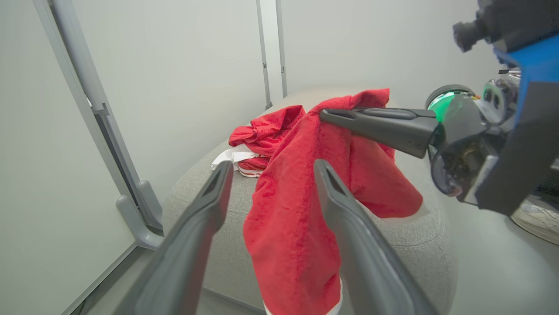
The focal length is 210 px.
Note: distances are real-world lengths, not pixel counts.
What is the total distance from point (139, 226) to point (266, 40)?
1.170m

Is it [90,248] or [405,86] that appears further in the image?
[405,86]

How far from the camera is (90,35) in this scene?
1.658ft

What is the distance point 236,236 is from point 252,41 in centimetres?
117.4

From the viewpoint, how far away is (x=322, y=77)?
49.04 inches

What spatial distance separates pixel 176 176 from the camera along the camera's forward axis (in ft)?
2.676

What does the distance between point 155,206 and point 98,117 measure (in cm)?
33.3

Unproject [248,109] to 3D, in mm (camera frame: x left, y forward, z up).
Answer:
(182, 1278, 250)

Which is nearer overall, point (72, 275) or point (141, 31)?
point (72, 275)

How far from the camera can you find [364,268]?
57 millimetres

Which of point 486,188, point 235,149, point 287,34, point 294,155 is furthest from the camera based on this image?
point 287,34

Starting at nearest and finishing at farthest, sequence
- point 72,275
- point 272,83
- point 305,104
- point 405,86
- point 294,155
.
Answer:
point 294,155
point 72,275
point 305,104
point 405,86
point 272,83

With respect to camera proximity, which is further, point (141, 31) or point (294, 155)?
point (141, 31)

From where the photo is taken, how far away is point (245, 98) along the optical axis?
123.6 cm

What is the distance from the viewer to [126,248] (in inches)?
25.03

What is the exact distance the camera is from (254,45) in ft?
4.129

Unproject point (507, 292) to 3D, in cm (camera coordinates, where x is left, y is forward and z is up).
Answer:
(-55.5, 47.5, -34.5)

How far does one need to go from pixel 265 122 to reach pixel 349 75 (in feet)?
2.976

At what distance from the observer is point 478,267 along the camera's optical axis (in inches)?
21.25

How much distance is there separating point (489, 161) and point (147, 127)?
79.1 centimetres

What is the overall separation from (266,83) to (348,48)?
561 millimetres

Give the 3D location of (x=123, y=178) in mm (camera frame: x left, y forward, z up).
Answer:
(470, 632, -85)

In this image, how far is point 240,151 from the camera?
0.427m
